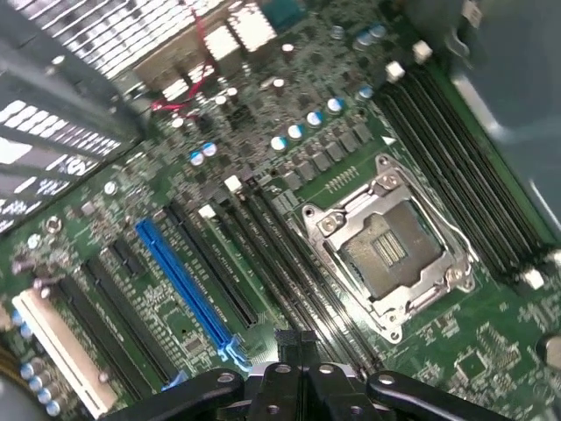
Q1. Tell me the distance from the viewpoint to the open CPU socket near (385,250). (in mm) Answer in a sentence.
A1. The distance between the lens and the open CPU socket near (385,250) is 214 mm.

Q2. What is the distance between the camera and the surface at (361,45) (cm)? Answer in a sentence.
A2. The range from the camera to the surface at (361,45) is 21.3 cm.

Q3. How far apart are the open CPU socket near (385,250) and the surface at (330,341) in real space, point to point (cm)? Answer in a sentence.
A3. The distance of the open CPU socket near (385,250) from the surface at (330,341) is about 6.6 cm.

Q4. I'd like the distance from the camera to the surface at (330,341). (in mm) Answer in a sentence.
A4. Measured from the camera, the surface at (330,341) is 215 mm away.

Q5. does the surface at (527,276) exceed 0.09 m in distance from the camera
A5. Yes

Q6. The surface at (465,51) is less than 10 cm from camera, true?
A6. No

